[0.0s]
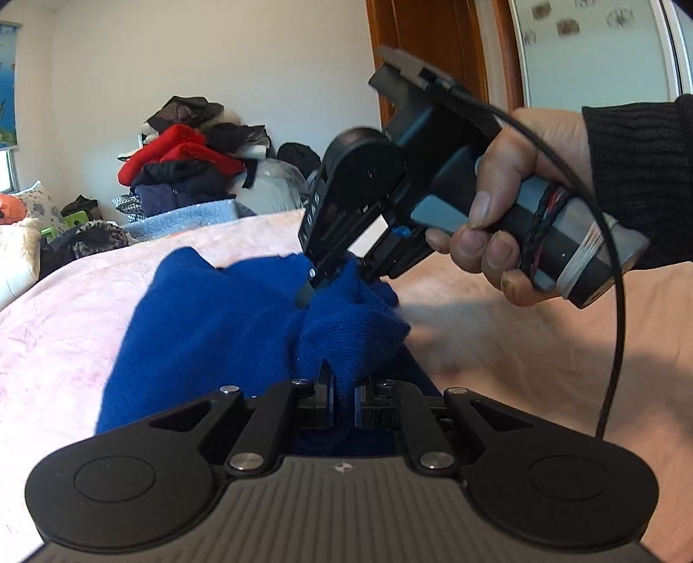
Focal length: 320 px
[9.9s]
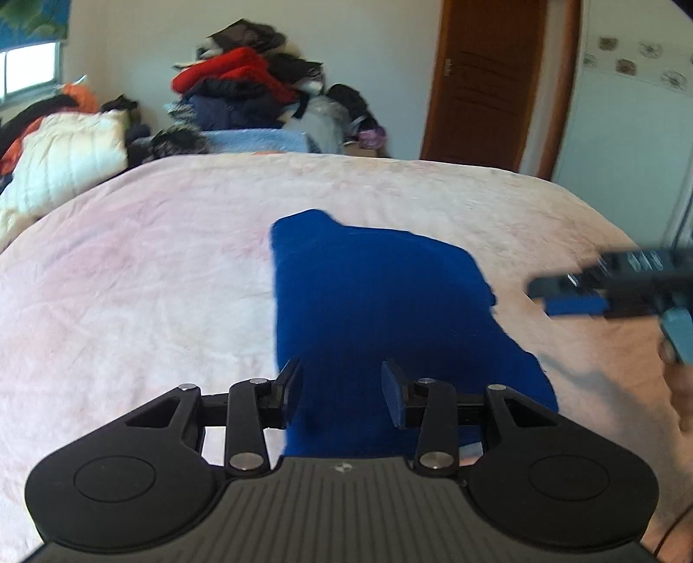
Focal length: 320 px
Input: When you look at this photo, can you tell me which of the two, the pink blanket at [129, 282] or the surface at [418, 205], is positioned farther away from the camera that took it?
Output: The surface at [418, 205]
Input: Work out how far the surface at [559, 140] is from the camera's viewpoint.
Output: About 112.8 cm
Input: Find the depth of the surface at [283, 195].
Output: About 47.7 cm
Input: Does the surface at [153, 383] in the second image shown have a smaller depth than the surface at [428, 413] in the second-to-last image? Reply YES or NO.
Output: NO
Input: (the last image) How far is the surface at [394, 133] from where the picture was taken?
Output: About 215.6 cm
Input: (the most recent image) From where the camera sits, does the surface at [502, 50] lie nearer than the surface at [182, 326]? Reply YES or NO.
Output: NO
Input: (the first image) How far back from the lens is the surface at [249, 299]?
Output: About 24.0 cm
